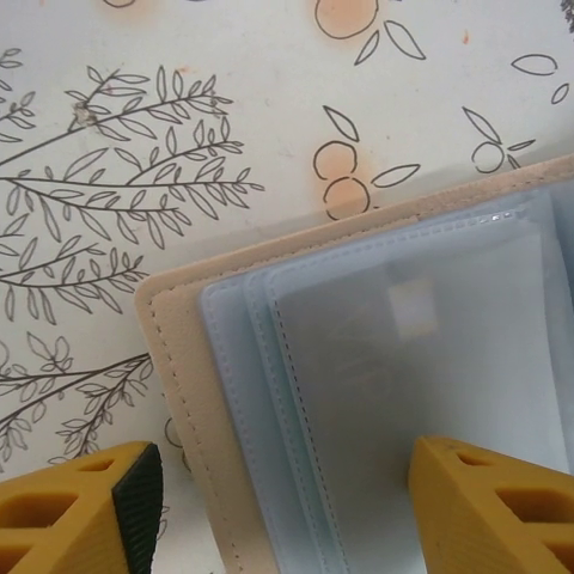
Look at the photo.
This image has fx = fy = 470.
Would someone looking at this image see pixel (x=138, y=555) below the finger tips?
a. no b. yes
b.
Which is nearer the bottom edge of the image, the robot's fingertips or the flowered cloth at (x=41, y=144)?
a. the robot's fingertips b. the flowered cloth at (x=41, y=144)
a.
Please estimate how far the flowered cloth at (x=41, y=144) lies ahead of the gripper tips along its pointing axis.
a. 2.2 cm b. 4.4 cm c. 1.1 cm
a.
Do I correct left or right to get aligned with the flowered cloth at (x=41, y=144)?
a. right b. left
b.
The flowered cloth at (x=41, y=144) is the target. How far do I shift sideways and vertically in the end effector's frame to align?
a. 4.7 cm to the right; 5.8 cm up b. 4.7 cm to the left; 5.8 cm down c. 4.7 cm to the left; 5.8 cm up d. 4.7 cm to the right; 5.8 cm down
c.
